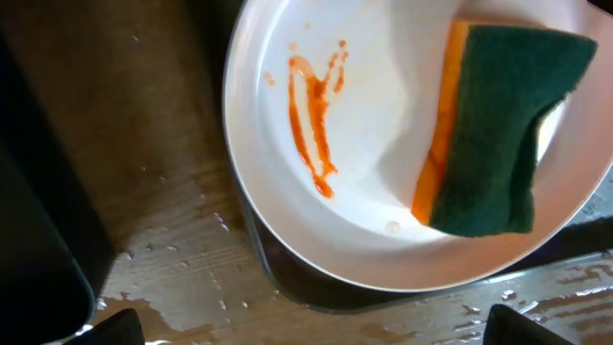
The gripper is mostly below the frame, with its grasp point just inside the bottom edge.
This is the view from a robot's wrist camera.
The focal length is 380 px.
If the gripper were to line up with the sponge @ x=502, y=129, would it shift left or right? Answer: right
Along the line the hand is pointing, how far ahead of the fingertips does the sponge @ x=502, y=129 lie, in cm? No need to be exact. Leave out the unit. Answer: 9
